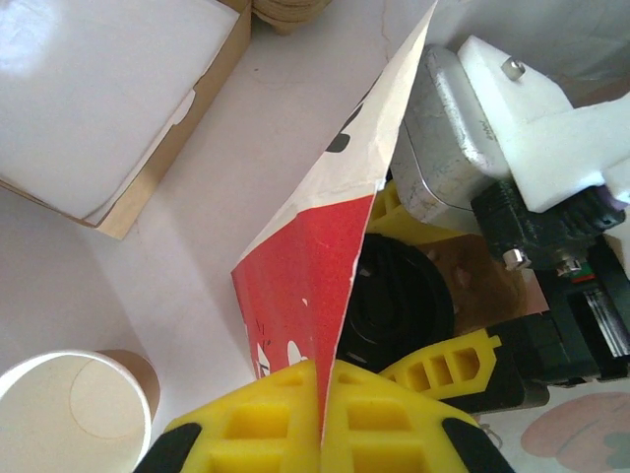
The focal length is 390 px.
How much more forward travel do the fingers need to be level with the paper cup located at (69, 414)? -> Approximately 12.3 cm.
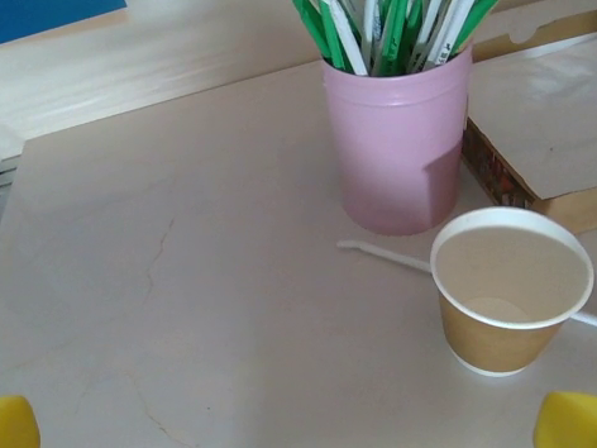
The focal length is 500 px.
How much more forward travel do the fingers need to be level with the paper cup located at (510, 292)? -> Approximately 24.2 cm.
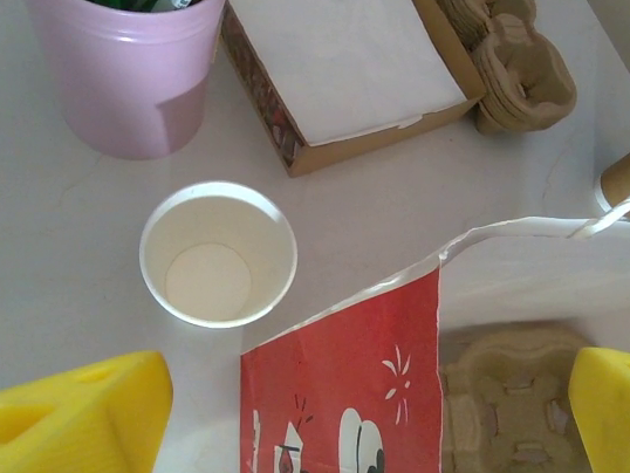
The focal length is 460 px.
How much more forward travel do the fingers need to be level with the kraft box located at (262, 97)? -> Approximately 32.1 cm.
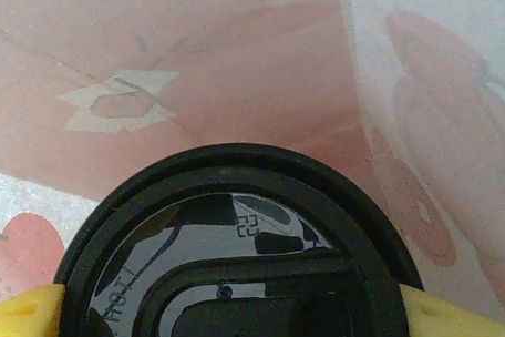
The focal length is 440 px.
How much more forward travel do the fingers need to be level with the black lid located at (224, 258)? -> Approximately 0.6 cm.
